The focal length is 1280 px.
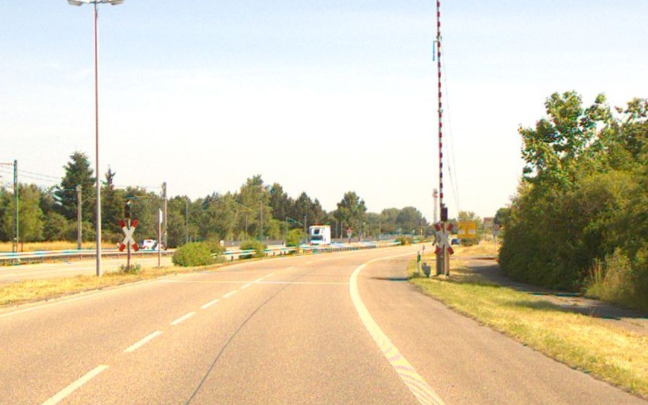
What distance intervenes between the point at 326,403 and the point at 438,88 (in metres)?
42.4

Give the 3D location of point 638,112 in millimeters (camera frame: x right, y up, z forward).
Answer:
(13981, 3795, 57501)

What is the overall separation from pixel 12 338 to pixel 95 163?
28.9 metres

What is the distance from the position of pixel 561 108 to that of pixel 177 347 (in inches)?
1348

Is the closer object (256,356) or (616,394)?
(616,394)

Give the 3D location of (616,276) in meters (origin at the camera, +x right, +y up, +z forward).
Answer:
(9.31, -2.27, 41.07)

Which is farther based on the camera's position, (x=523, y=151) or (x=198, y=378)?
(x=523, y=151)

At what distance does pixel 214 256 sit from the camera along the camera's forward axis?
74.7 metres

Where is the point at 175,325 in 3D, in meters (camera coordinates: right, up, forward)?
(-2.64, -2.07, 22.58)

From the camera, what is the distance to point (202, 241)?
7357cm

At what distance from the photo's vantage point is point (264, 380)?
543 inches

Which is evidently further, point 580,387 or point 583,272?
point 583,272

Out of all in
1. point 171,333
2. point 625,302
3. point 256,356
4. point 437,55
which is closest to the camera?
point 256,356

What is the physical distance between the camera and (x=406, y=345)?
18783 mm

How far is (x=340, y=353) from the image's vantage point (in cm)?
1725

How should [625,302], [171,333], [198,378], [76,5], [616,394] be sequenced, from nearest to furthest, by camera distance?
[616,394]
[198,378]
[171,333]
[625,302]
[76,5]

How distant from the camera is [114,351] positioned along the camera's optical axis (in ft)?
56.4

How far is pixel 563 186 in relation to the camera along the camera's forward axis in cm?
4897

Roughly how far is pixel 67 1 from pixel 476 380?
120 ft

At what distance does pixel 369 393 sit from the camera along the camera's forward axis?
506 inches

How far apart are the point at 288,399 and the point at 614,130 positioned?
44.6m

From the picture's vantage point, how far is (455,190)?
176ft

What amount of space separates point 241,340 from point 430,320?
6.74 m
